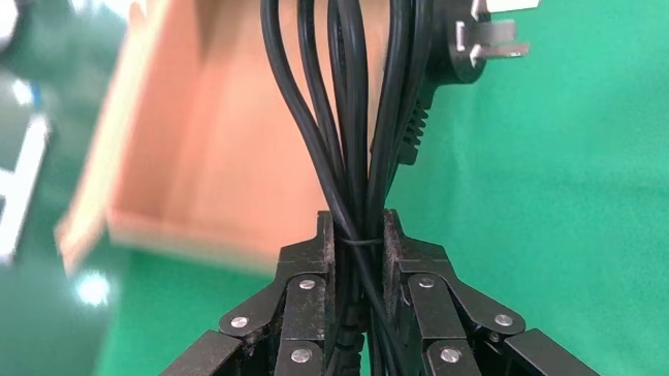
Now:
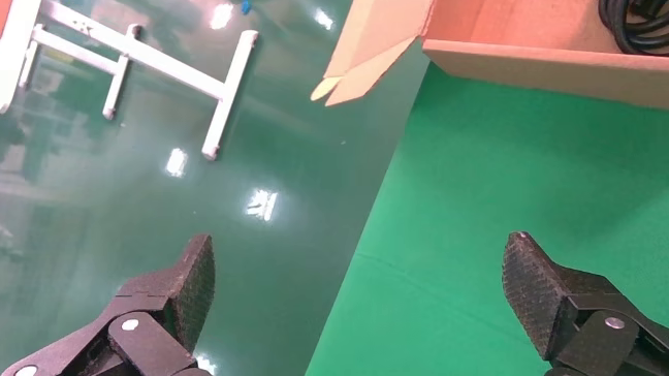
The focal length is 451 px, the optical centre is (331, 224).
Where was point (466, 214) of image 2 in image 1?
hidden
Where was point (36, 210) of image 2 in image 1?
out of view
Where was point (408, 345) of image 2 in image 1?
out of view
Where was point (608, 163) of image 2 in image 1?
hidden
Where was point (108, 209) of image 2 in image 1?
out of view
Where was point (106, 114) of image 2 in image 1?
out of view
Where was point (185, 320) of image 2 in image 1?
on the gripper
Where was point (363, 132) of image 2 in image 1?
hidden
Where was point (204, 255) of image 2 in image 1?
on the gripper
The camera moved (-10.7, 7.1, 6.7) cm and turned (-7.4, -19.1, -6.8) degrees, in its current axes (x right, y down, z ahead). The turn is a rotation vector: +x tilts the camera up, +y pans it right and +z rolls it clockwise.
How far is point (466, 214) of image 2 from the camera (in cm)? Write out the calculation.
Match in image 1: hidden, so can't triangulate
Depth: about 31.5 cm
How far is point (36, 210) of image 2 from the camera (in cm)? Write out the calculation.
Match in image 1: out of view, so can't triangulate
Depth: about 216.9 cm
